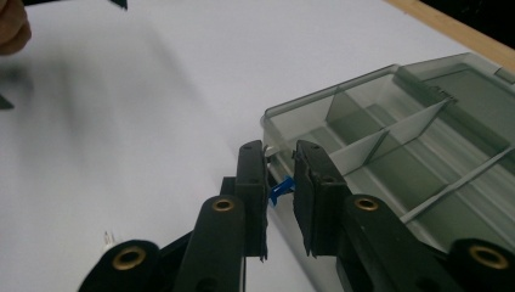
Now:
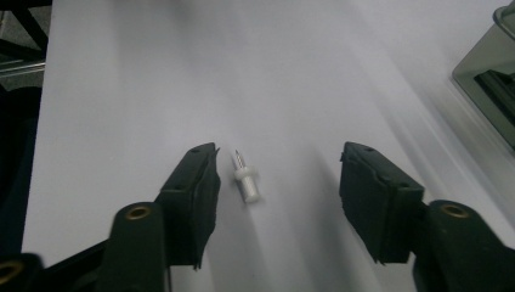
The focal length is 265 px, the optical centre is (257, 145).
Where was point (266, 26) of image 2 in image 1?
[139, 129]
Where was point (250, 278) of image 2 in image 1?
out of view
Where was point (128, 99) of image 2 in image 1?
[24, 205]
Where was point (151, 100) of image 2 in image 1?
[44, 203]
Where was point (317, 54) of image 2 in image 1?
[175, 146]
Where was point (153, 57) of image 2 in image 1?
[48, 167]
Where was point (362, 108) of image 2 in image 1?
[203, 183]
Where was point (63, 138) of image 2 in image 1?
out of view
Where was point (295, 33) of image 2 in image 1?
[161, 132]
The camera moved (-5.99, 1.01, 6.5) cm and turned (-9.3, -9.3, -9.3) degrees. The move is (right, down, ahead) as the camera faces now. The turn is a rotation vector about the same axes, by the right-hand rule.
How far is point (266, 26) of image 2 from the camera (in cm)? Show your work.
In image 1: (139, 129)
Lens distortion: small
With the camera's turn undone = (139, 129) rotated by (9.3, 9.3, 9.3) degrees = (192, 72)
Shift in x = 192 - 266 = -74 px
Pixels from centre = 192 - 257 = -65 px
Depth = (focal length * move right - pixels from centre * move ahead) / shift = (265 * (-5.99) - (-65) * 6.5) / (-74) = (-1587.35 - (-422.5)) / (-74) = -1164.85 / (-74) = 15.7 cm
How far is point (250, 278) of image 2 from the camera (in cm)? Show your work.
In image 1: out of view, so can't triangulate
Estimated depth ~ 9.4 cm
